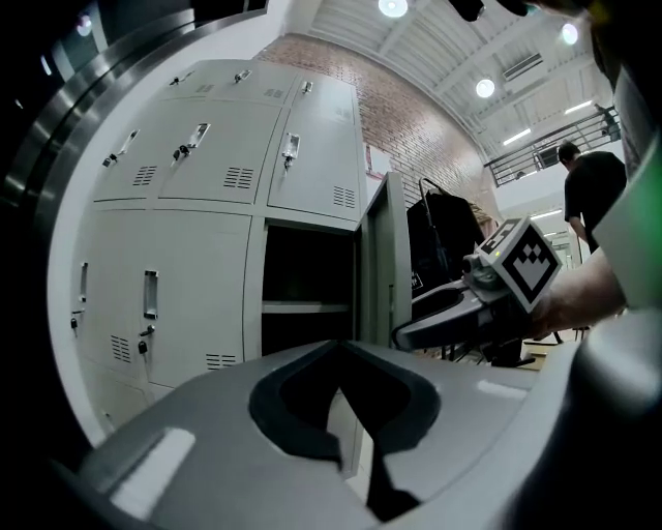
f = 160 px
- So how far away from us is point <217, 245> in this picture?
[A] 25 inches
[B] 12 inches
- [B] 12 inches
- So how far away from us is point <244, 358> in this picture?
[A] 17 inches
[B] 7 inches
[C] 11 inches
- [C] 11 inches
- So how far away from us is point <251, 197> in this picture?
[A] 13 inches
[B] 9 inches
[C] 6 inches
[D] 4 inches
- [A] 13 inches
- So how far away from us is point <197, 336> in this picture?
[A] 2 inches
[B] 5 inches
[C] 10 inches
[D] 20 inches
- [C] 10 inches
- So how far away from us is point <216, 299> in this picture?
[A] 5 inches
[B] 23 inches
[C] 11 inches
- [C] 11 inches
- So how far away from us is point <242, 147> in this picture?
[A] 56 inches
[B] 27 inches
[C] 13 inches
[D] 116 inches
- [C] 13 inches
